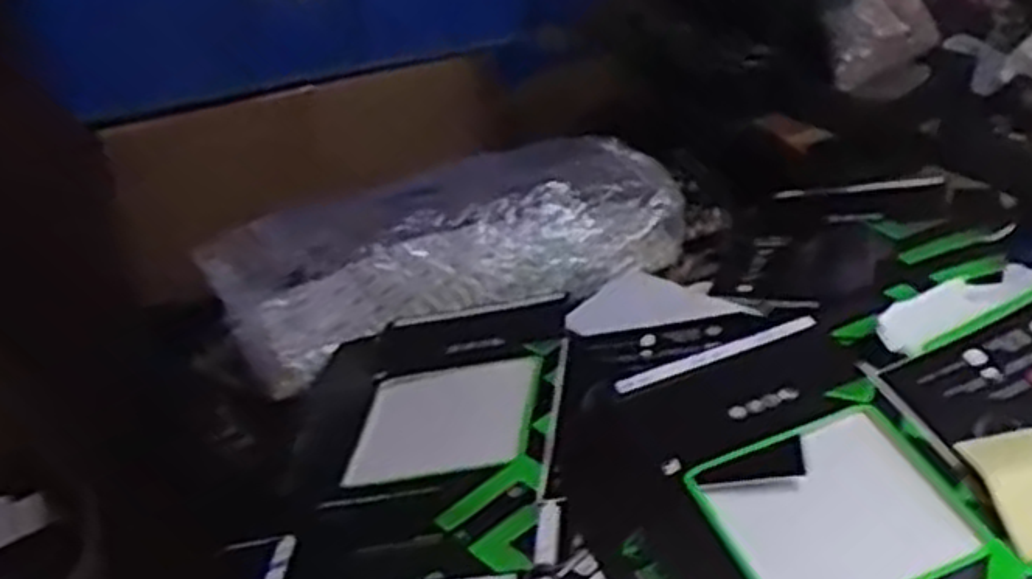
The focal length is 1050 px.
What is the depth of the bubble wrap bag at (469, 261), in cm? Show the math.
Edge pixels: (225, 320), (667, 169)
Actual span ≈ 39.1 cm
Span in pixels = √((667 - 225)² + (320 - 169)²) = 467 px
Depth = focal length · actual span / span in pixels = 1050 · 39.1 / 467 = 87.9 cm
